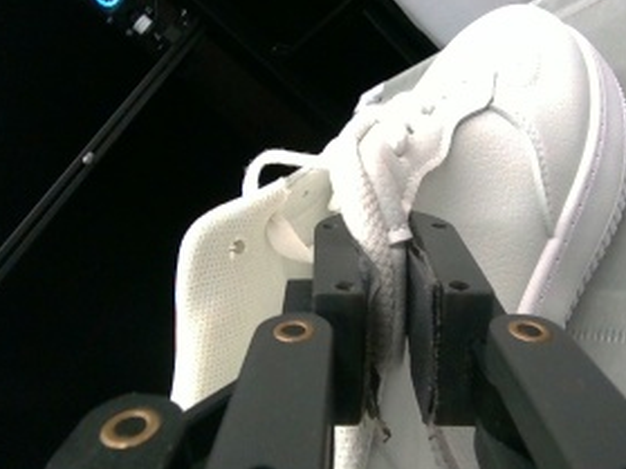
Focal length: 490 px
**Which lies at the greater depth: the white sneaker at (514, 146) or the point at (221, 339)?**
the white sneaker at (514, 146)

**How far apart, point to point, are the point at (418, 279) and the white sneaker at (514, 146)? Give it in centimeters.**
8.1 cm

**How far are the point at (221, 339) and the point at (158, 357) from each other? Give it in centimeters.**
111.5 cm

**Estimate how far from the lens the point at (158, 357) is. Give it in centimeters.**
115.0 cm

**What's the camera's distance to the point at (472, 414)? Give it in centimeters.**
7.8 cm

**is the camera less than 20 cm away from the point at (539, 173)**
yep

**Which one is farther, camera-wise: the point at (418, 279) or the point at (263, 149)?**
the point at (263, 149)

